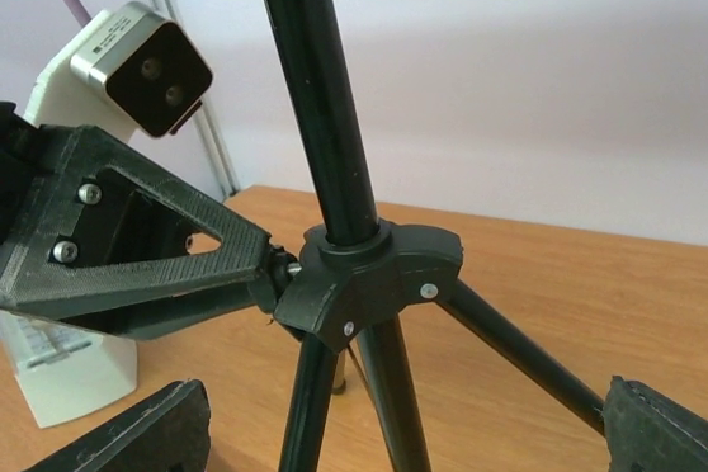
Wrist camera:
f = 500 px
(1) how far do I still have to push forward to be even with the tripod leg at (382, 345)
A. 4.3 inches
B. 3.0 inches
Solution: B
(2) So if I just push forward from here, do I pass within 1 inch of the tripod leg at (382, 345)?
A. No
B. Yes
Solution: A
